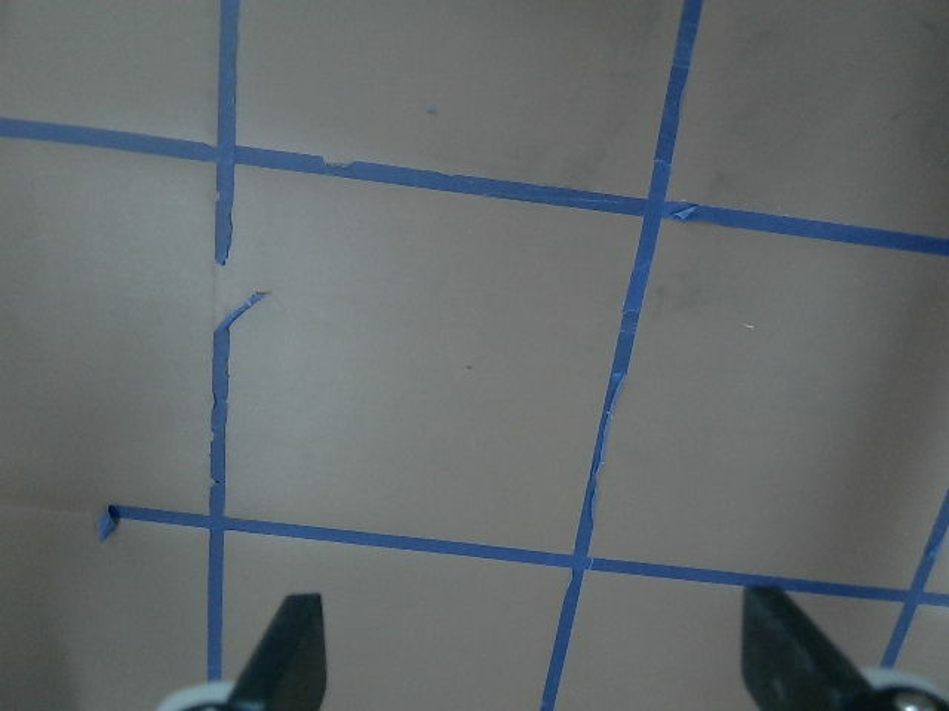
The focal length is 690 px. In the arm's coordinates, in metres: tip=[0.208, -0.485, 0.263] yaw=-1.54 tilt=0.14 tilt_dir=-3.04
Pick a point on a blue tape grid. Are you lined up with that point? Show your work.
Blue tape grid: at (226, 154)
Going straight down, the gripper lands at: (495, 347)
Error right in the picture ≈ -0.149 m
Error up in the picture ≈ 0.116 m
Picture right, in the arm's axes = (cos(yaw), sin(yaw)) = (cos(-1.54), sin(-1.54)) = (0.031, -1.000)
Picture up, in the arm's axes = (-sin(yaw), cos(yaw)) = (1.000, 0.031)
Move = error right · picture right + error up · picture up = -0.149 · (0.031, -1.000) + 0.116 · (1.000, 0.031) = (0.111, 0.153) m
New position = tip + move = (0.208, -0.485) + (0.111, 0.153) = (0.319, -0.332) m
Distance to move = √(0.111² + 0.153²) = 0.189 m
Lined up (within 0.02 m)? 0.189 ≥ 0.02, so no
